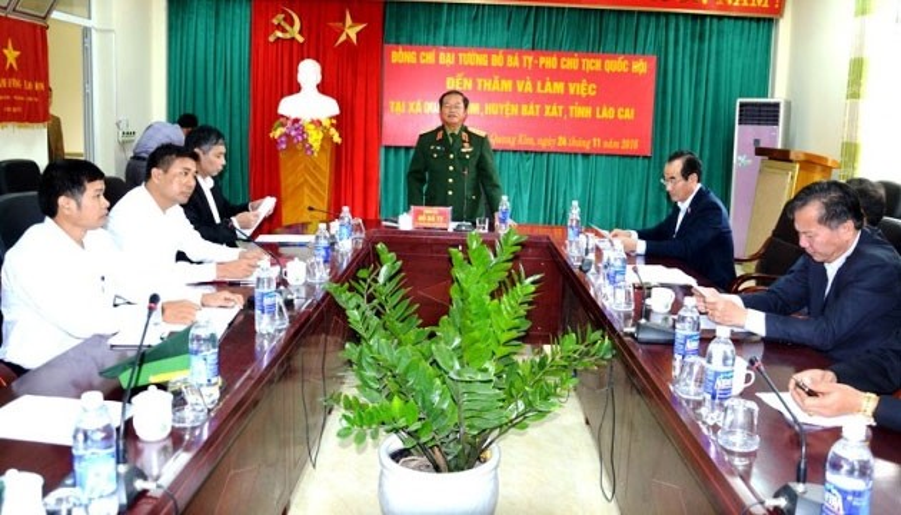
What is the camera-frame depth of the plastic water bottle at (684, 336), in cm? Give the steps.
Opposite edges: (689, 296), (674, 386)
Real span parallel to the image plane ~ 22.5 cm
Apparent span = sqrt((689 - 674)**2 + (386 - 296)**2) = 91 px
Focal length ~ 810 px
Distance from the camera = focal length * real span / apparent span = 810 * 22.5 / 91 = 200.3 cm
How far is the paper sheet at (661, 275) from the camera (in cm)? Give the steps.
Opposite edges: (627, 280), (696, 280)
Real span parallel to the image plane ~ 26.4 cm
Apparent span = 696 - 627 = 69 px
Distance from the camera = focal length * real span / apparent span = 810 * 26.4 / 69 = 309.9 cm
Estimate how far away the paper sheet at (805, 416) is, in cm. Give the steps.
Opposite edges: (755, 393), (841, 426)
Real span parallel to the image plane ~ 18.5 cm
Apparent span = sqrt((841 - 755)**2 + (426 - 393)**2) = 92 px
Distance from the camera = focal length * real span / apparent span = 810 * 18.5 / 92 = 162.9 cm
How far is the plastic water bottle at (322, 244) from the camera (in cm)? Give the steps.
Opposite edges: (323, 223), (321, 263)
Real span parallel to the image plane ~ 15.5 cm
Apparent span = sqrt((323 - 321)**2 + (263 - 223)**2) = 40 px
Distance from the camera = focal length * real span / apparent span = 810 * 15.5 / 40 = 313.9 cm
